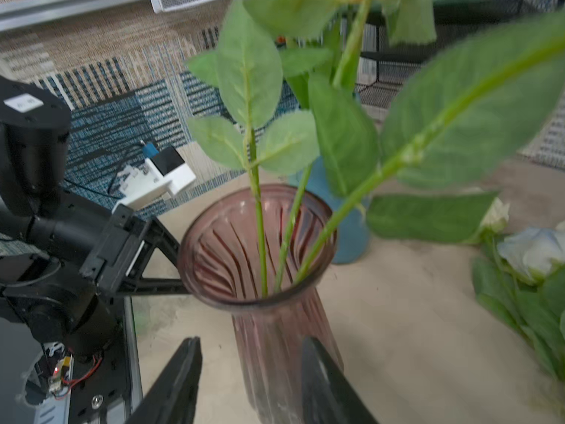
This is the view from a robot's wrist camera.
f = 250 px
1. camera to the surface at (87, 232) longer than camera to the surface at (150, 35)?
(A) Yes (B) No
B
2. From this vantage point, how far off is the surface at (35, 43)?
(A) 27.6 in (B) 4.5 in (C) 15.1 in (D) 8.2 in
C
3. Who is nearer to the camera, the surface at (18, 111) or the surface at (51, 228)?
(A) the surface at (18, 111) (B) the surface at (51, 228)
A
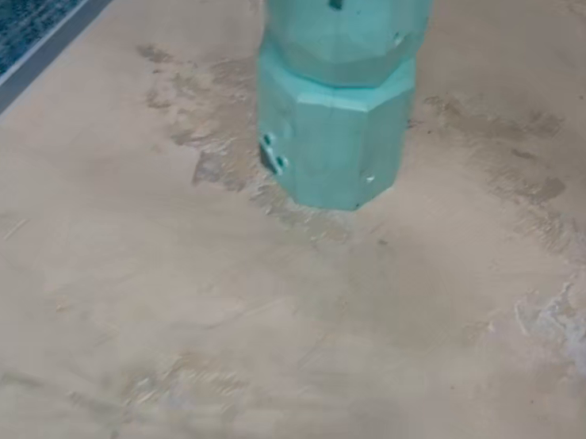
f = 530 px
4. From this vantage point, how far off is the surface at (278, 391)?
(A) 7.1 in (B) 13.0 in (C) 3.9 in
A
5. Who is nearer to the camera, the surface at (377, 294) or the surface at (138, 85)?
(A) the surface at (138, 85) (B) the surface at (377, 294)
B
